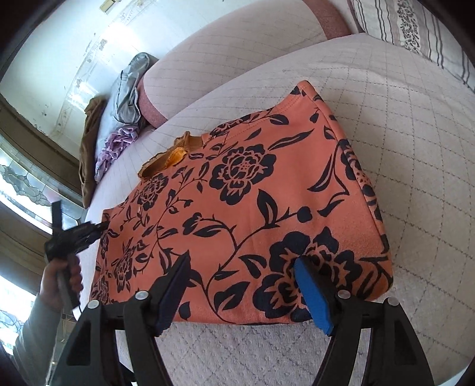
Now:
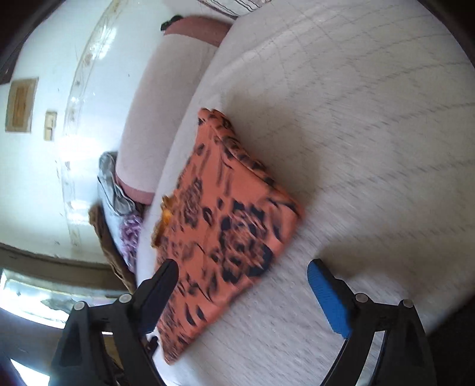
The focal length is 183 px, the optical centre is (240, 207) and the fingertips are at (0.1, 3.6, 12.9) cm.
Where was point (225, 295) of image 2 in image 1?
[243, 316]
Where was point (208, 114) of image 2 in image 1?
[314, 94]
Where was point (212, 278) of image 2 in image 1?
[234, 288]
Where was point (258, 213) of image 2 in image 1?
[352, 267]
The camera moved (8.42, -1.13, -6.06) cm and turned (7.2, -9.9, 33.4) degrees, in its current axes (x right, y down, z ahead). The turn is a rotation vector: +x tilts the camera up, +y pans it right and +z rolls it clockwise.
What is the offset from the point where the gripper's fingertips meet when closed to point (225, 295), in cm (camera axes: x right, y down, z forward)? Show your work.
Match in image 1: (243, 316)
Lens distortion: significant, but it mostly cancels in the depth
Corrected for the turn = (243, 316) rotated by (-7.2, 9.9, -33.4) degrees = (351, 322)
Disparity in x = 351 - 225 = 126 px
Pixels from centre = 351 - 240 = 111 px
Depth = (focal length · move right - pixels from centre · move ahead) / disparity = (183 · 8.42 - 111 · (-6.06)) / 126 = (1540.86 - (-672.66)) / 126 = 2213.52 / 126 = 17.6 cm
Right of the camera ≈ -1.6 cm
Down from the camera ≈ 9.2 cm
Offset = (right, down, depth) - fingertips = (-1.6, 9.2, 17.6) - (0.1, 3.6, 12.9) = (-1.7, 5.6, 4.7) cm
Is that point where the fingertips would close? no
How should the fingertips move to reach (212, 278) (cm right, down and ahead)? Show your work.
Match in image 1: (234, 288)
Lens distortion: small
Corrected for the turn = (234, 288) rotated by (-7.2, 9.9, -33.4) degrees = (322, 298)
Disparity in x = 322 - 212 = 110 px
Pixels from centre = 322 - 240 = 82 px
Depth = (focal length · move right - pixels from centre · move ahead) / disparity = (183 · 8.42 - 82 · (-6.06)) / 110 = (1540.86 - (-496.92)) / 110 = 2037.78 / 110 = 18.5 cm
Right of the camera ≈ -3.0 cm
Down from the camera ≈ 7.6 cm
Offset = (right, down, depth) - fingertips = (-3.0, 7.6, 18.5) - (0.1, 3.6, 12.9) = (-3.1, 4.0, 5.6) cm
Is that point where the fingertips would close? no
